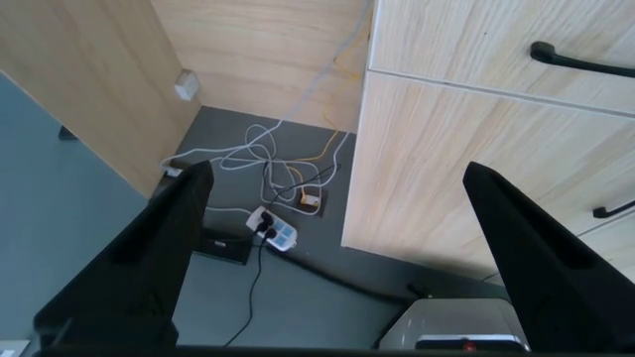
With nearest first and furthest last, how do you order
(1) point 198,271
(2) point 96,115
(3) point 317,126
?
(2) point 96,115, (1) point 198,271, (3) point 317,126

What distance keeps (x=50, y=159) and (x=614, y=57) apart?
1.54 metres

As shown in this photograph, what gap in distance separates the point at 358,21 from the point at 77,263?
1.09 meters

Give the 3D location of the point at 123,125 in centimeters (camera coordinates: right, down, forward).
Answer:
(-56.3, -16.1, 94.7)

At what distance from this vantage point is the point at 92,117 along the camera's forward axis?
0.85 m

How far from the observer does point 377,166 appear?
1.917ft

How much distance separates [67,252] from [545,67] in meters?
1.28

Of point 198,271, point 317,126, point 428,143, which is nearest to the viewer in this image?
point 428,143

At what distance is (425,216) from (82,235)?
105.1 cm

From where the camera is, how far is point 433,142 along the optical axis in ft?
1.62

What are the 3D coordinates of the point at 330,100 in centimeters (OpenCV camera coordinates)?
(4.1, -26.9, 110.1)

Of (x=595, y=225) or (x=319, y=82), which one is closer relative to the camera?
(x=595, y=225)

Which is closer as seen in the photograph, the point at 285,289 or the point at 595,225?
the point at 595,225

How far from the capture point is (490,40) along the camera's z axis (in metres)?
0.34

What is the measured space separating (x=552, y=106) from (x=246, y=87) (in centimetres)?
95.0

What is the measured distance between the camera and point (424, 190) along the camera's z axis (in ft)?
2.03

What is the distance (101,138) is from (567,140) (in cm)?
102.3

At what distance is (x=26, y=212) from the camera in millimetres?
1092

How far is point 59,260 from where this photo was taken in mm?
1016

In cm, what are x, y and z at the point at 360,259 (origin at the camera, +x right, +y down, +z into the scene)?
(13.0, 24.1, 101.8)

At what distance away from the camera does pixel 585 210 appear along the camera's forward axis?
551mm

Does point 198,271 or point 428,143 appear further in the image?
point 198,271

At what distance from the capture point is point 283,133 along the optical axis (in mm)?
1220
